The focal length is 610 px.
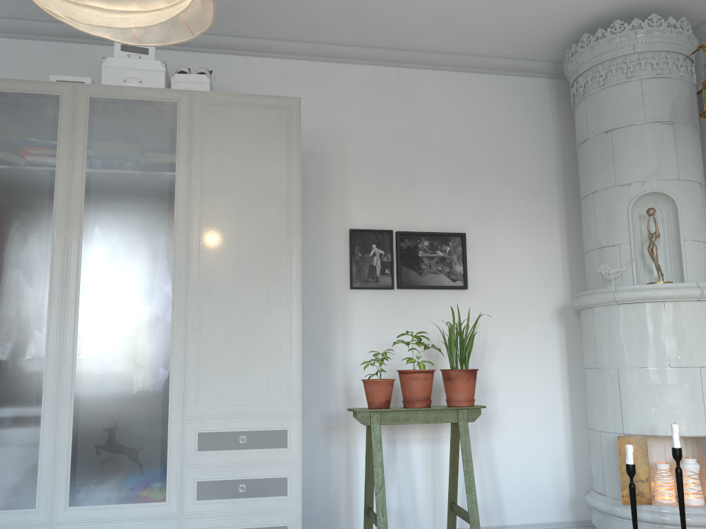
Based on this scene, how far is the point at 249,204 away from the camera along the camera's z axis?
2643mm

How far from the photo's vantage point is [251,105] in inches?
107

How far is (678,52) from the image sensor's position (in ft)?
10.4

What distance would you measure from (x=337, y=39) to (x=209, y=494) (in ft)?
8.22

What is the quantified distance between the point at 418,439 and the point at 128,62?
2401 mm

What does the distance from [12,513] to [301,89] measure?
2534mm

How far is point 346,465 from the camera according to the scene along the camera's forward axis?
3280mm

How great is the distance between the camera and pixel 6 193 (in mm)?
5427

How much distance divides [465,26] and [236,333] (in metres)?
2.12

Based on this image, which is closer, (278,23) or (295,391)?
(295,391)

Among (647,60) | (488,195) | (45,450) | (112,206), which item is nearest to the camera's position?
(45,450)

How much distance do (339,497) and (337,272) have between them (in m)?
1.21

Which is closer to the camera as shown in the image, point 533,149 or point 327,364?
point 327,364

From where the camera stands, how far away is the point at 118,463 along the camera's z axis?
458cm

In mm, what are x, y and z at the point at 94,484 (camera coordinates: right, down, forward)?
(-1919, 1554, 4544)

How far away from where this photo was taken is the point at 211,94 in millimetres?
2683

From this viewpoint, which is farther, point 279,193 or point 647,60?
point 647,60

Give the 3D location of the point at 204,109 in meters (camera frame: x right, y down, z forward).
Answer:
(-0.65, -0.72, 2.67)

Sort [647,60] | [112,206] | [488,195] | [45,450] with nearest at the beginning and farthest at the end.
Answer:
[45,450]
[647,60]
[488,195]
[112,206]

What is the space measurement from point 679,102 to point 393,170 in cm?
153

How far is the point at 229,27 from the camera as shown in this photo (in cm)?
335

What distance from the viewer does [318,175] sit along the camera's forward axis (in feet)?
11.4

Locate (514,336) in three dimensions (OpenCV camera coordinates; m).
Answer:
(0.94, 0.35, 3.56)
